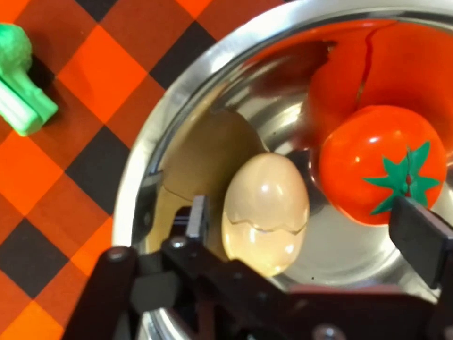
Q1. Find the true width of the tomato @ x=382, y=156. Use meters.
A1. 0.055 m

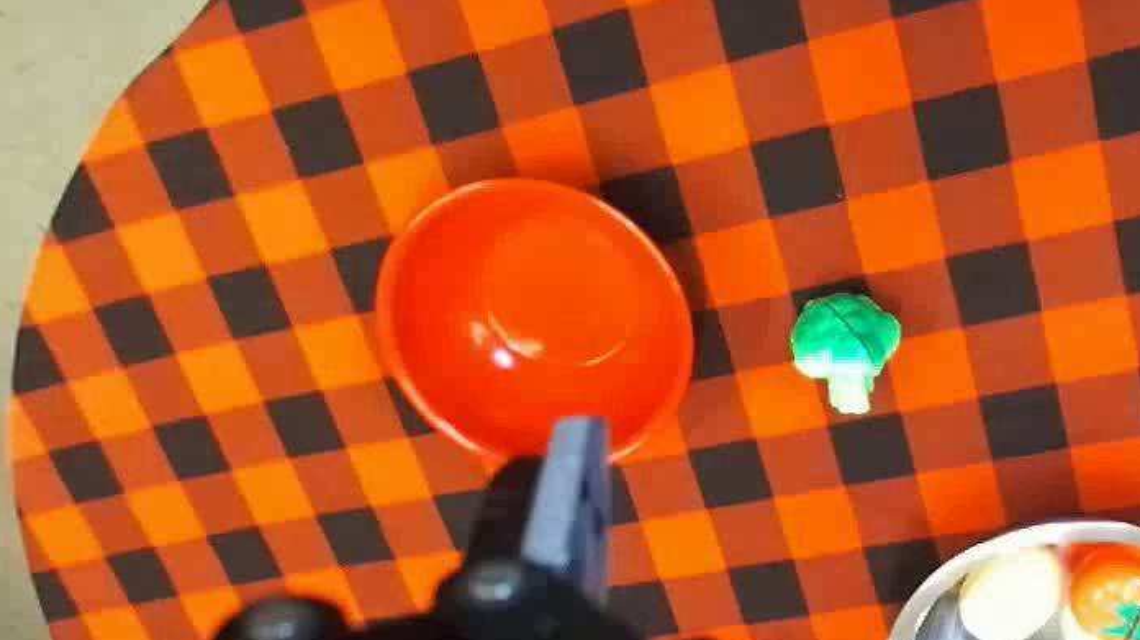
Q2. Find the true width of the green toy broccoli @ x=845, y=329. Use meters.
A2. 0.049 m

